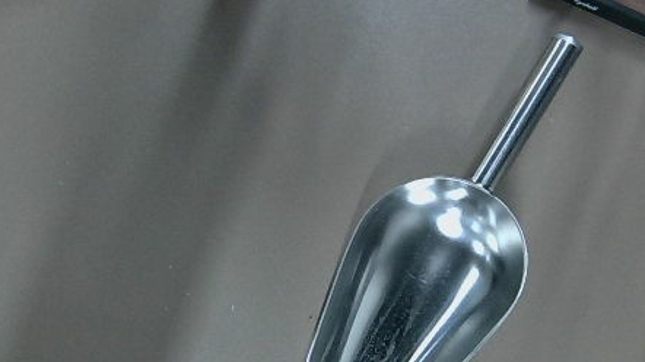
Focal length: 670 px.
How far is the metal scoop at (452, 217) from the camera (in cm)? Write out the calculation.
Physical size ≈ 8.3 cm
Edges: (412, 181), (524, 281)
Size in the image = √((524 - 412)² + (281 - 181)²) = 150 px
Depth = focal length × physical size / size in the image = 670 × 8.3 / 150 = 37.1 cm
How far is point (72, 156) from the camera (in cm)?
38.8
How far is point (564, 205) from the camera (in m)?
0.42
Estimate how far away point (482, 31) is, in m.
0.41
